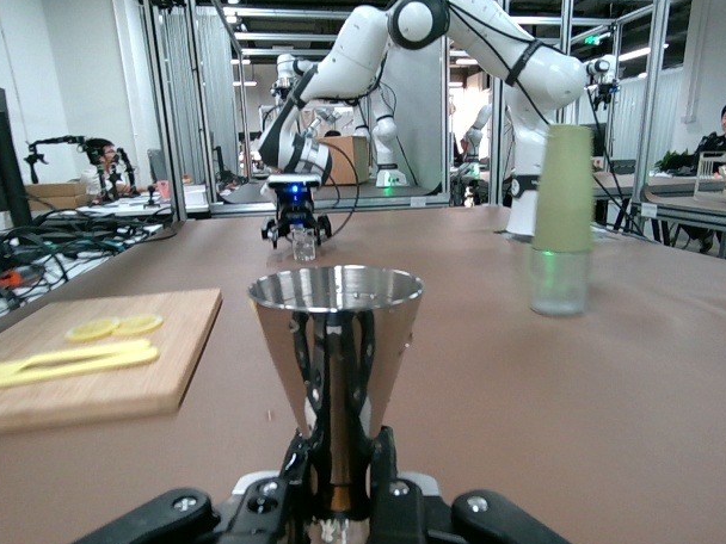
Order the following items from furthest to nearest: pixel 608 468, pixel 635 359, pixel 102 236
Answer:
1. pixel 102 236
2. pixel 635 359
3. pixel 608 468

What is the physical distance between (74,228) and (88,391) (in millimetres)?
1089

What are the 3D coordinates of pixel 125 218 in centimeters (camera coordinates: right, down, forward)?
(-75.2, -16.9, 148.0)

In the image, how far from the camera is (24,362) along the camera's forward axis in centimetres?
44.4

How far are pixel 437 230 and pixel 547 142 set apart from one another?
2.358 feet

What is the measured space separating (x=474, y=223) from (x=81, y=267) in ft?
3.339

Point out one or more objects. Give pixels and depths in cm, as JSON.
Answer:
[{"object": "upright steel measuring cup", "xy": [334, 347], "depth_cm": 11.2}]

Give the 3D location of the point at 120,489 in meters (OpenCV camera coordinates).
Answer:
(-0.159, 0.142, 0.301)

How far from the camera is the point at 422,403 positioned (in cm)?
39.1

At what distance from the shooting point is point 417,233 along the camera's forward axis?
1245 millimetres

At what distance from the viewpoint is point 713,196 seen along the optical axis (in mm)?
1750

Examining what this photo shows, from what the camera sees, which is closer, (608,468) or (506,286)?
(608,468)

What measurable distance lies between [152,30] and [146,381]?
4.849ft

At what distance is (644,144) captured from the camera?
1.783 metres

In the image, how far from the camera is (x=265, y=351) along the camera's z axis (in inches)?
20.16

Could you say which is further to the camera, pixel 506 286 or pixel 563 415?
pixel 506 286

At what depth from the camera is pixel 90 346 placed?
48.9cm

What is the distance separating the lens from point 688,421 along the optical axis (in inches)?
13.66
